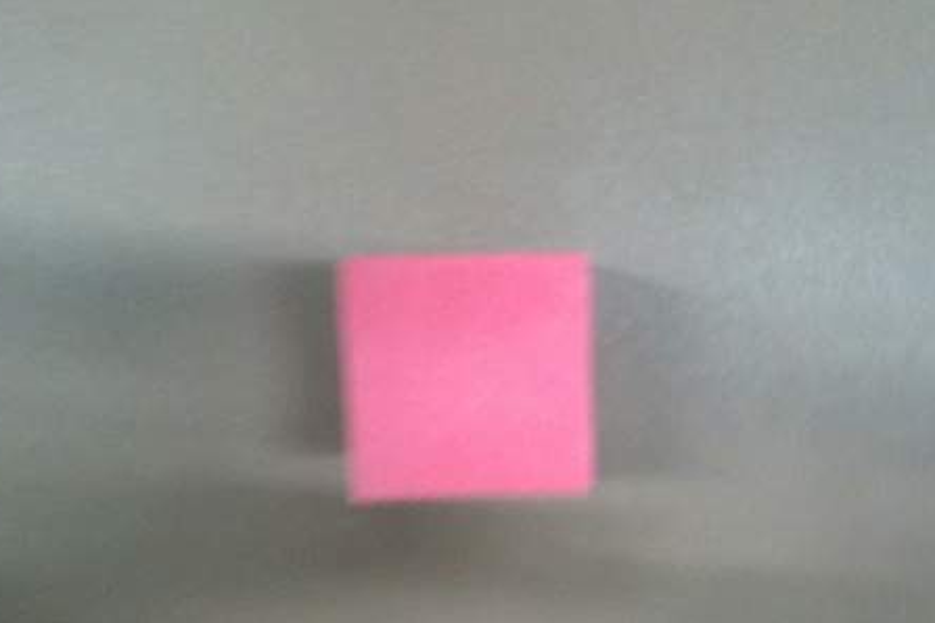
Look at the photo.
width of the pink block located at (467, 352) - 6.0 centimeters
